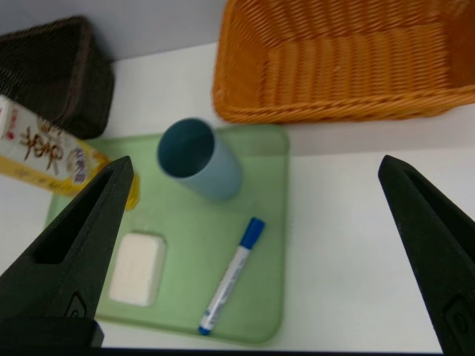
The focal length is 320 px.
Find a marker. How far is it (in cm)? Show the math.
Position in the image: (256, 224)
Edge pixels: (201, 334), (259, 219)
Size in the image = sqrt((259 - 201)^2 + (334 - 219)^2) = 129 px
Actual size: about 14.5 cm
Distance = focal length * actual size / size in the image = 320 * 14.5 / 129 = 36.0 cm
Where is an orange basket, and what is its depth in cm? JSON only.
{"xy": [324, 60], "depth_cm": 43.5}
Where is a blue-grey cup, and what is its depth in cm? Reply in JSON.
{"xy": [197, 159], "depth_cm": 40.7}
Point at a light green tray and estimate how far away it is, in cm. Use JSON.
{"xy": [201, 225], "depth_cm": 42.0}
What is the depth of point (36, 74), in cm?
61.7
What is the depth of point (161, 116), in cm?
51.1
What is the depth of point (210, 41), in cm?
52.2
